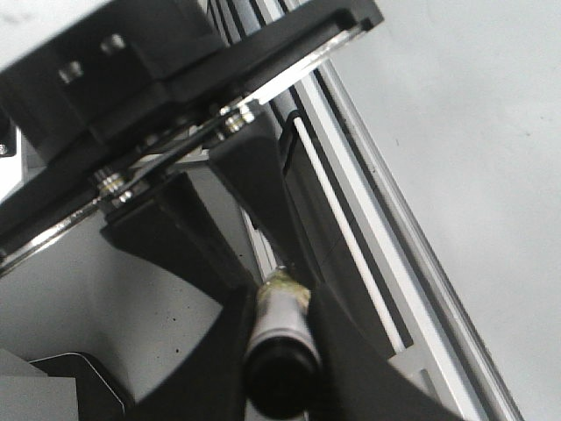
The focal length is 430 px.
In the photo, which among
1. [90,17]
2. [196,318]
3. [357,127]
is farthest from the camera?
[196,318]

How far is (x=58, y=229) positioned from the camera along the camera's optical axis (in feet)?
0.484

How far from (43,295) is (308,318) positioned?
111.9 centimetres

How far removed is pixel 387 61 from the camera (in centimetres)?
34.2

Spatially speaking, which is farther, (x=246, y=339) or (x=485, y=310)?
(x=485, y=310)

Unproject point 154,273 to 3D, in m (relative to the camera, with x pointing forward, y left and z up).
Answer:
(1.143, 0.343, -0.191)

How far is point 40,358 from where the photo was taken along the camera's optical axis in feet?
3.128

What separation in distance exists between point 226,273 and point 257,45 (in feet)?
0.245

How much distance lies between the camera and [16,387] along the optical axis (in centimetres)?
62.8

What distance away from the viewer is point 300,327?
0.088 metres

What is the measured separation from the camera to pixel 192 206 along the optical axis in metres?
0.149

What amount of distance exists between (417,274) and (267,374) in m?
0.307

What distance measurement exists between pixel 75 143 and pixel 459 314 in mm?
279

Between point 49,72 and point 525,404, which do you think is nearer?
point 49,72

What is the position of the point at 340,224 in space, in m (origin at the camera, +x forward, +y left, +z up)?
(0.465, -0.062, -0.025)

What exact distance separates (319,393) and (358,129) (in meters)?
0.334

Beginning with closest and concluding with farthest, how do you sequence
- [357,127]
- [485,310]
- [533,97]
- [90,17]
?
[90,17], [533,97], [485,310], [357,127]

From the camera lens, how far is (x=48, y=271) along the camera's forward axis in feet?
3.517

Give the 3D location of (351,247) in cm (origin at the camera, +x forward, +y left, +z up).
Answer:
(45.0, -7.1, -4.9)

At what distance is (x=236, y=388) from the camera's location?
0.225ft

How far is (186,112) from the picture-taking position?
129mm

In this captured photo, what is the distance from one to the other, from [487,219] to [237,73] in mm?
208

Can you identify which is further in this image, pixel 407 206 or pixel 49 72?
pixel 407 206
